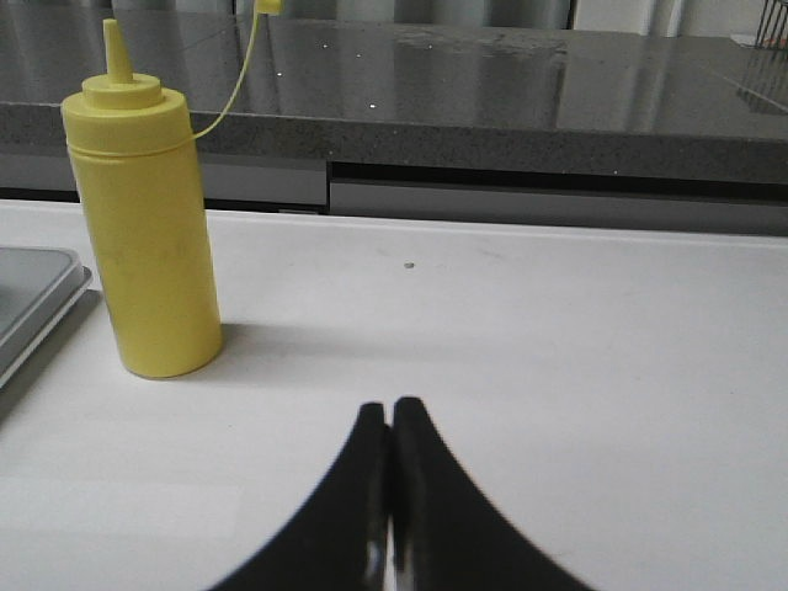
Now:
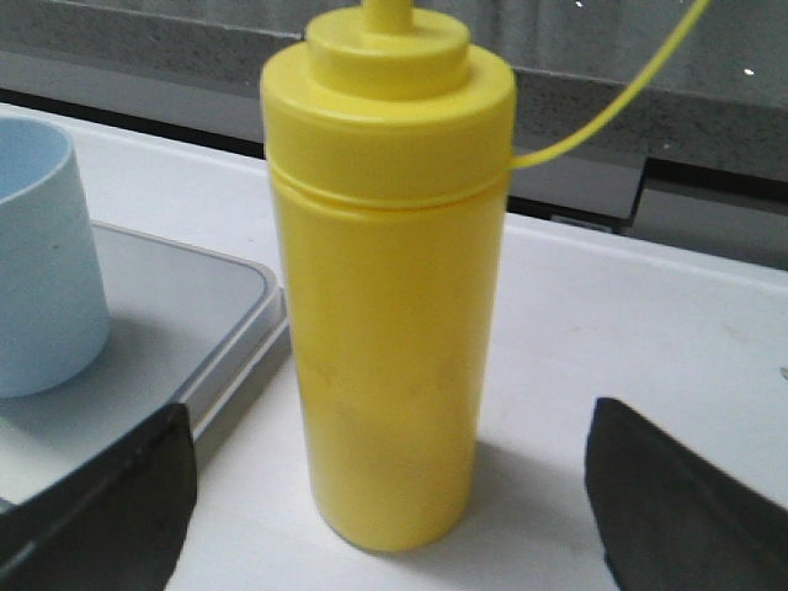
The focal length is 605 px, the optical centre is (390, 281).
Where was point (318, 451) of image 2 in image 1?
[120, 314]
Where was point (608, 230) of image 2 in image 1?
[316, 213]
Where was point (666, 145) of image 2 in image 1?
[330, 152]
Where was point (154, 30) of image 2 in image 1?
out of view
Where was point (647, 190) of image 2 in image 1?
[332, 184]
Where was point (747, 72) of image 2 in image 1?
[372, 106]
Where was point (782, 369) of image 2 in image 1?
[406, 264]
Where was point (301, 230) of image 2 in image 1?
[90, 174]
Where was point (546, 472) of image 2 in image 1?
[268, 329]
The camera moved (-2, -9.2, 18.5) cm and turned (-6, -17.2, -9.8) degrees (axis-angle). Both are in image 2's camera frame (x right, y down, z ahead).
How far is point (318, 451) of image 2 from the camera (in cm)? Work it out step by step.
Same point in image 1: (120, 314)
Lens distortion: small
Corrected for the turn = (120, 314) rotated by (6, 17.2, 9.8) degrees = (320, 222)
Disparity in y = 222 - 451 = -229 px
Pixels from centre = 222 - 281 = -59 px
Depth = (focal length * move down - pixels from centre * move ahead) / disparity = (605 * (-9.2) - (-59) * 18.5) / (-229) = (-5566 - (-1091.5)) / (-229) = -4474.5 / (-229) = 19.5 cm
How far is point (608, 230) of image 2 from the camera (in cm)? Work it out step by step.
Same point in image 1: (316, 213)
Lens distortion: small
Corrected for the turn = (316, 213) rotated by (6, 17.2, 9.8) degrees = (518, 150)
Disparity in x = 518 - 608 = -90 px
Pixels from centre = 518 - 390 = 128 px
Depth = (focal length * move right - pixels from centre * move ahead) / disparity = (605 * (-2) - 128 * 18.5) / (-90) = (-1210 - 2368) / (-90) = -3578 / (-90) = 39.8 cm
